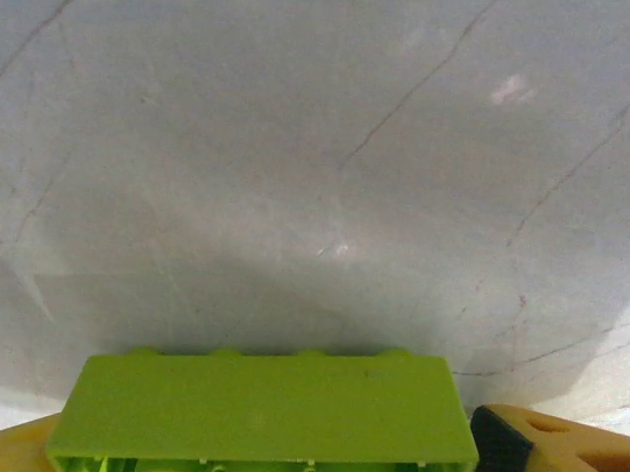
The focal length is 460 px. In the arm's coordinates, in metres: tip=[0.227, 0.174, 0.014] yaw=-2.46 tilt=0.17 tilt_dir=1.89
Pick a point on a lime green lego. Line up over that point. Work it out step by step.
Lime green lego: at (262, 425)
Spot straight below the gripper: (287, 431)
Gap right in the image ≈ -0.002 m
Gap up in the image ≈ 0.023 m
Image right, in the arm's axes = (cos(yaw), sin(yaw)) = (cos(-2.46), sin(-2.46)) = (-0.777, -0.630)
Image up, in the arm's axes = (-sin(yaw), cos(yaw)) = (0.630, -0.777)
Move = gap right · image right + gap up · image up = -0.002 · (-0.777, -0.630) + 0.023 · (0.630, -0.777) = (0.016, -0.017) m
Target = tip + move = (0.227, 0.174) + (0.016, -0.017) = (0.243, 0.157) m
Length of the move = √(0.016² + (-0.017)²) = 0.023 m
Lined up before the move (within 0.02 m)? 0.023 ≥ 0.02, so no
